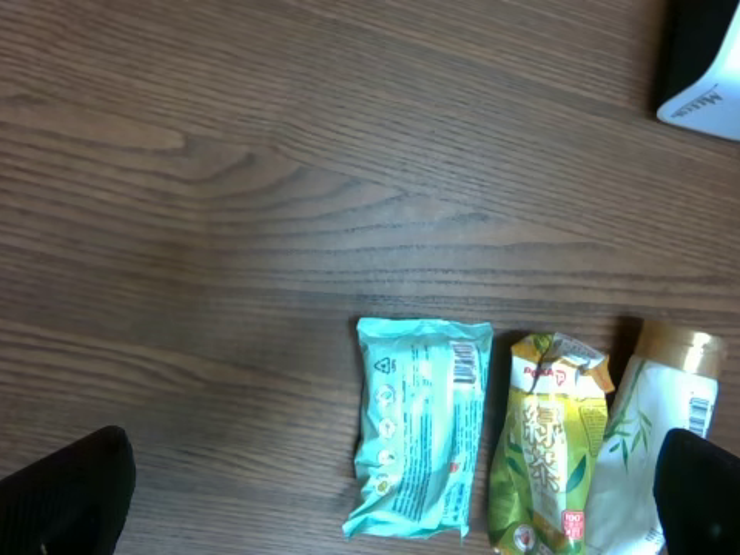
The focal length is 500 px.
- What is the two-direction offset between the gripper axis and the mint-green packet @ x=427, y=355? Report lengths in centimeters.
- Move the gripper 2.3 cm right and 9.4 cm down.
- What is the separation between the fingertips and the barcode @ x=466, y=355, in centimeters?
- I estimate 20.6 cm.
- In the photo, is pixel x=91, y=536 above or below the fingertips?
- In the photo, pixel x=91, y=536 is below the fingertips.
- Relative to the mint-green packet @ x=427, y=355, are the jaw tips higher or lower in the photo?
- In the photo, the jaw tips appear lower than the mint-green packet @ x=427, y=355.
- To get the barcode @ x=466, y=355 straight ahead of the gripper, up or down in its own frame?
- In gripper coordinates, pointing straight at the barcode @ x=466, y=355 requires the gripper to move down.
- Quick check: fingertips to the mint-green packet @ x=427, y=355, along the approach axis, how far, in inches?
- 6.7 in along the approach axis.
